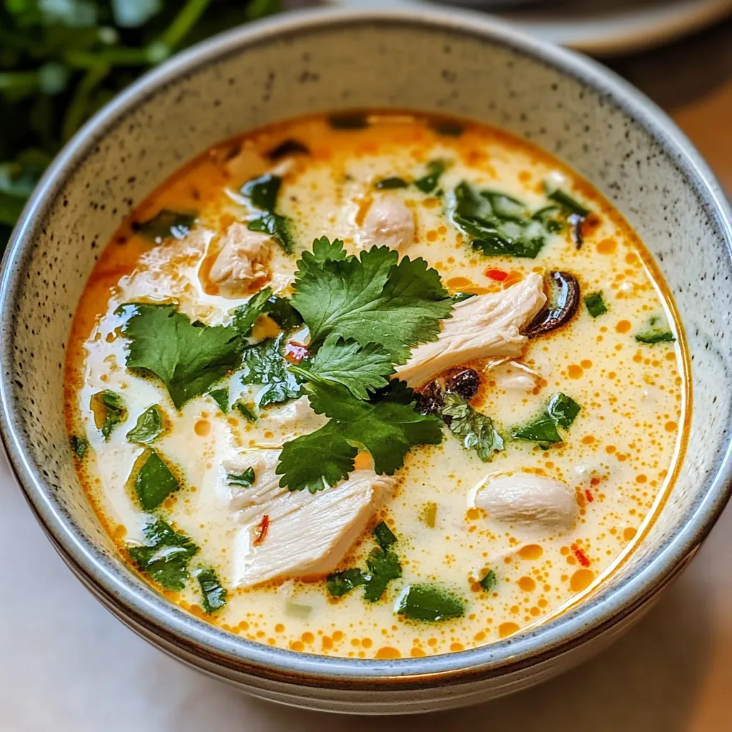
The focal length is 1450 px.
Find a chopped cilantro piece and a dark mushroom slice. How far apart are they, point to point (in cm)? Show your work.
Chopped cilantro piece: pixel (369, 297), depth: about 31.5 cm
Dark mushroom slice: pixel (557, 307), depth: about 33.0 cm
Difference in the image plane: about 4.3 cm
Depth difference = 33.0 - 31.5 = 1.5 cm
Distance = sqrt(difference in the image plane^2 + depth difference^2) = sqrt(4.3^2 + 1.5^2) = 4.6 cm
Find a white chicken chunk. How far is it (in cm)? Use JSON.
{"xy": [297, 520], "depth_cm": 29.8}
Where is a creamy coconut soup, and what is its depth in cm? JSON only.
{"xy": [373, 386], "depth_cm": 30.3}
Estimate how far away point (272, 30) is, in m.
0.350
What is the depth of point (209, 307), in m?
0.331
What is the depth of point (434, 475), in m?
0.306
